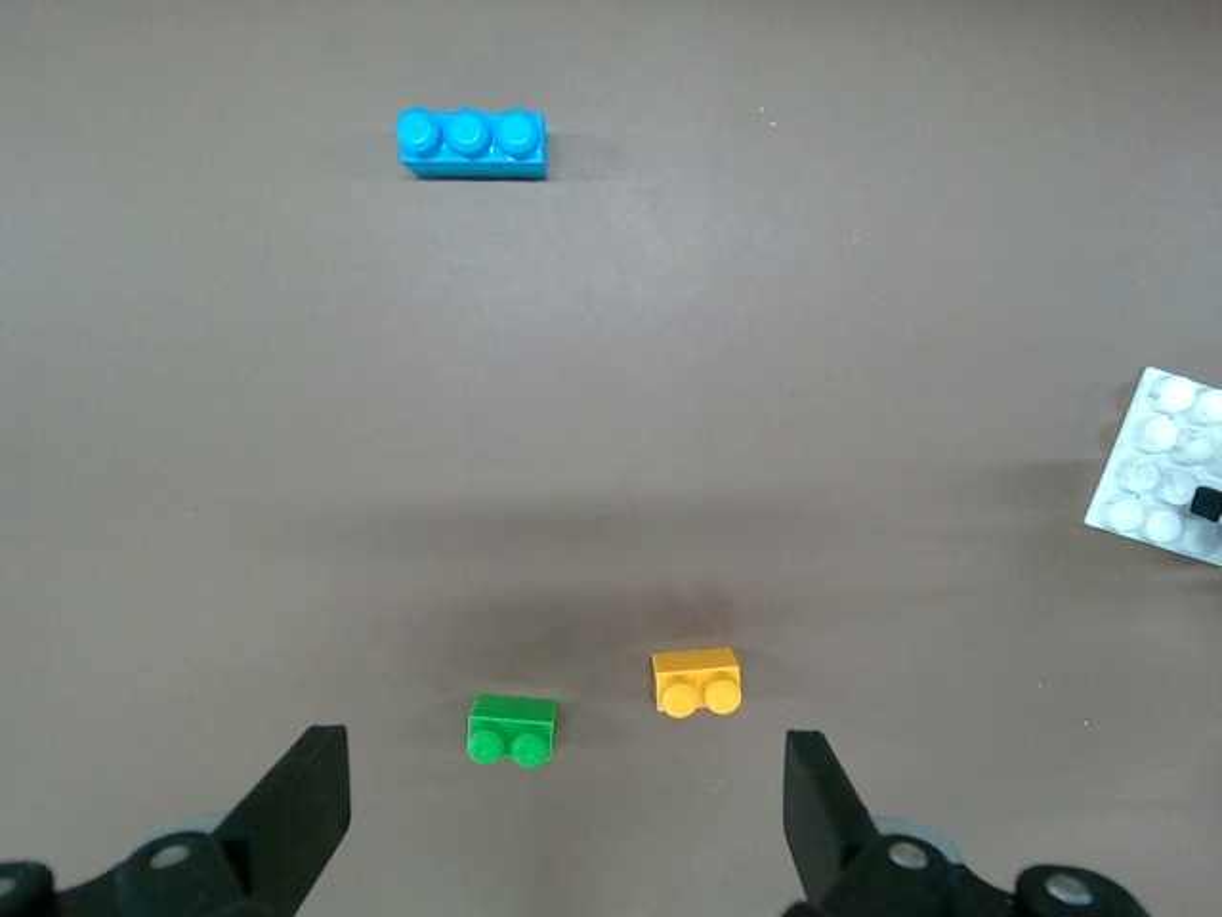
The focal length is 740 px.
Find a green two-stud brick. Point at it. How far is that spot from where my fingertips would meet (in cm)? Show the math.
Where the fingertips would meet: pixel (570, 746), depth ≈ 16.4 cm
Green two-stud brick: pixel (516, 726), depth ≈ 54.2 cm
Ahead = object depth − fingertip depth = 54.2 − 16.4 = 37.8 cm
Right of the fingertips ≈ -6.3 cm
Down from the fingertips ≈ 12.8 cm
Straight-line distance = √(ahead² + right² + down²) = √(37.8² + (-6.3)² + 12.8²) = 40.4 cm
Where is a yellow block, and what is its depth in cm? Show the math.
Pixel: (694, 679)
Opposite edges: (656, 686), (740, 679)
Size in the image = √((740 − 656)² + (686 − 679)²) = 84 px
Physical size ≈ 6.2 cm
Depth = focal length × physical size ÷ size in the image = 740 × 6.2 ÷ 84 = 54.6 cm
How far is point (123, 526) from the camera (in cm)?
55.2
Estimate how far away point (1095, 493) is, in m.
0.568
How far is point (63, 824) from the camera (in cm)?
58.9
